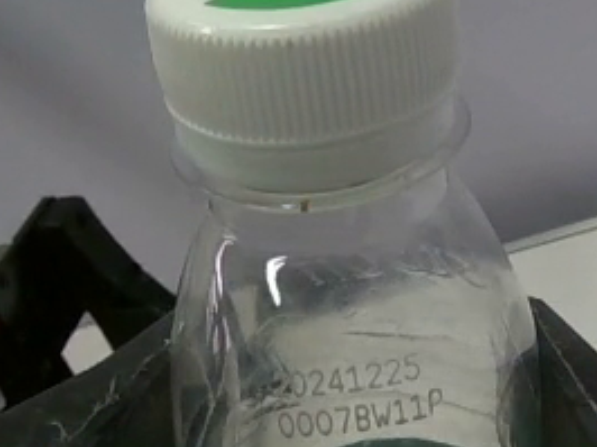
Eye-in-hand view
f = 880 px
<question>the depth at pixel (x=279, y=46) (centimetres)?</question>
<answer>Its depth is about 9.3 cm.</answer>
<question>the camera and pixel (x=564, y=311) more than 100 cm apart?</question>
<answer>Nope</answer>
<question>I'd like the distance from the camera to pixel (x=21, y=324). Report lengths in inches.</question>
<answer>13.9 in, roughly.</answer>
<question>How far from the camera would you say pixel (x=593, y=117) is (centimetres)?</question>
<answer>Looks like 65.2 cm.</answer>
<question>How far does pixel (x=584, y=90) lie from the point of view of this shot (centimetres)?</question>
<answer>Around 63.5 cm.</answer>
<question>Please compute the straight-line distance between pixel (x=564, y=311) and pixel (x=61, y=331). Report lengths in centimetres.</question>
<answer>Somewhere around 40.1 cm.</answer>
